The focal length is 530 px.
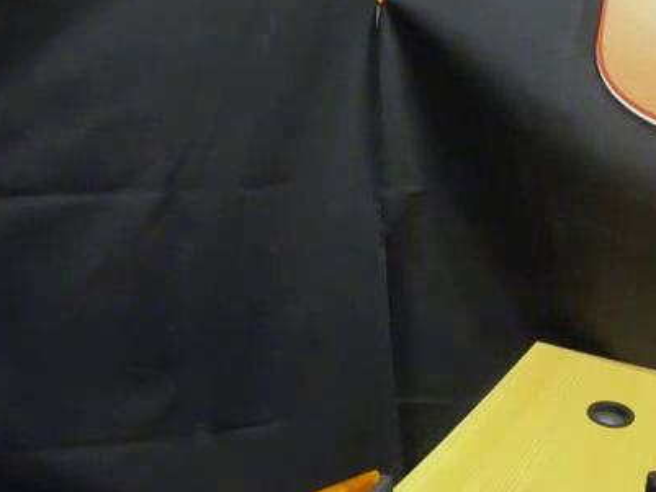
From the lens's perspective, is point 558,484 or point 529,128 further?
point 529,128

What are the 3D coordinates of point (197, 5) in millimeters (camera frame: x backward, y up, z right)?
(-549, 308, -180)

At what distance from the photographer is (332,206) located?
67.1 cm

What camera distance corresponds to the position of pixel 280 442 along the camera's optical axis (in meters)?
0.69

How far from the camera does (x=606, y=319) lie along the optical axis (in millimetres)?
600

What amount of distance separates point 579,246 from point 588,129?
0.17m

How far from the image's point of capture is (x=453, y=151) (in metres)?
0.66

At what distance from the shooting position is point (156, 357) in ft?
2.00

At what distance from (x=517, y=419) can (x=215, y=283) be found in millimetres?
387

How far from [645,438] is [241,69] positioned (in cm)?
64.3

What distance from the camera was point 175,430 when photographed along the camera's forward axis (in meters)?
0.63

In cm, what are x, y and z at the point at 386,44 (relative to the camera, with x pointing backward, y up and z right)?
(-65.7, 30.4, 6.0)

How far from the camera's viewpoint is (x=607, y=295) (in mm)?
584

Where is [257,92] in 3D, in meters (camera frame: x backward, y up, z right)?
(-0.605, 0.203, -0.095)

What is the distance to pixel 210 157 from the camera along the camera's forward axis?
0.60 metres

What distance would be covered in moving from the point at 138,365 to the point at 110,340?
0.05m

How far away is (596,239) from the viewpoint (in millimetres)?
565

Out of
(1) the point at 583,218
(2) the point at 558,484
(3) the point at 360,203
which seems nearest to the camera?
(2) the point at 558,484

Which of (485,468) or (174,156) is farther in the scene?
(174,156)

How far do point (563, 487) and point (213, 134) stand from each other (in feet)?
1.80

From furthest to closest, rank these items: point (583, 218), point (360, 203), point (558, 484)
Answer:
1. point (360, 203)
2. point (583, 218)
3. point (558, 484)

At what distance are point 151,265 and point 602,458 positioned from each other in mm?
533
